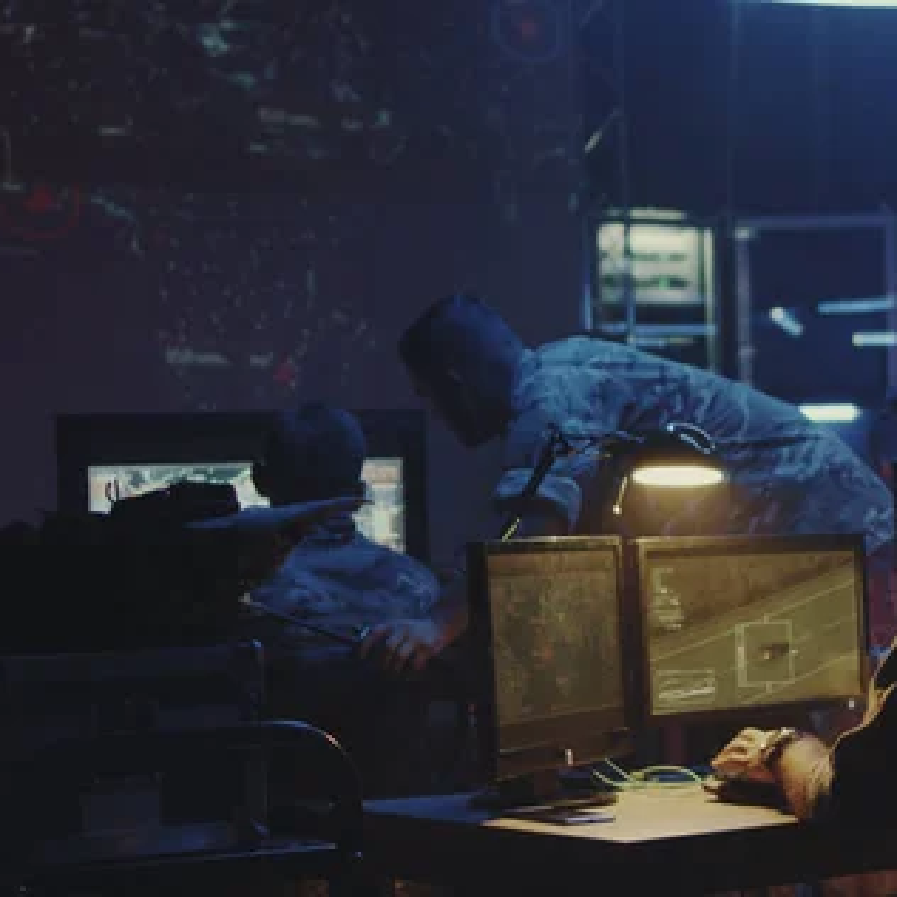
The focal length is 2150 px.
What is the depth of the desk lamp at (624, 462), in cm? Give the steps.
Edges: (500, 513), (723, 470)
Actual span: about 39.2 cm
Apparent span = sqrt((723 - 500)^2 + (513 - 470)^2) = 227 px
Distance from the camera = focal length * actual span / apparent span = 2150 * 39.2 / 227 = 371.3 cm
